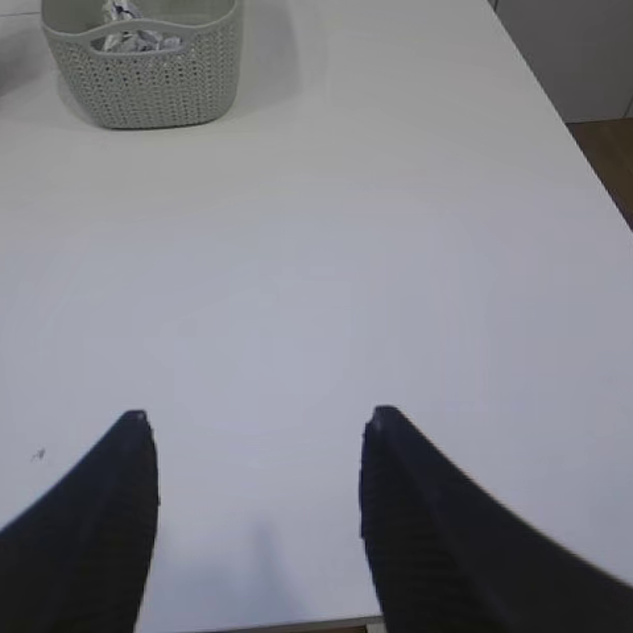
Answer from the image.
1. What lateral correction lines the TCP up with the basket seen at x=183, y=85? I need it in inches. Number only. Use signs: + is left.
1.8
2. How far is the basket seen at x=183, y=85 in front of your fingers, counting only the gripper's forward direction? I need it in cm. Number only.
42.3
